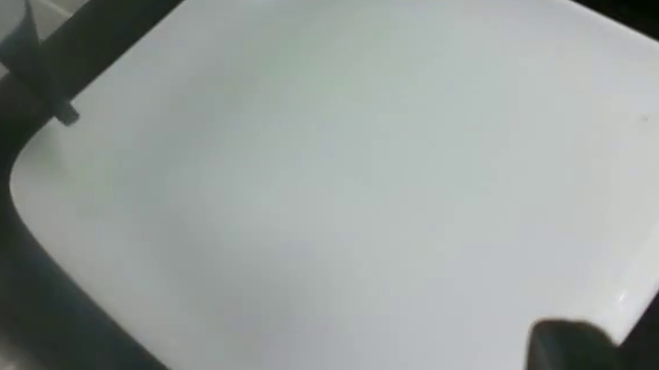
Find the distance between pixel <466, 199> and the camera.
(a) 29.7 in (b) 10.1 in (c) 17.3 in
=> c
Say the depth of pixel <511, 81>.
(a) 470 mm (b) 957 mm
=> a
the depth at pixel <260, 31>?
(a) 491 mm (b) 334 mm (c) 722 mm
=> a
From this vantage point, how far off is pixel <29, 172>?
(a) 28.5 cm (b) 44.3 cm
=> b
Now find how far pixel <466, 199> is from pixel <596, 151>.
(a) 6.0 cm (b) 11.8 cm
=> a
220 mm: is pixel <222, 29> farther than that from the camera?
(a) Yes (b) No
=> a
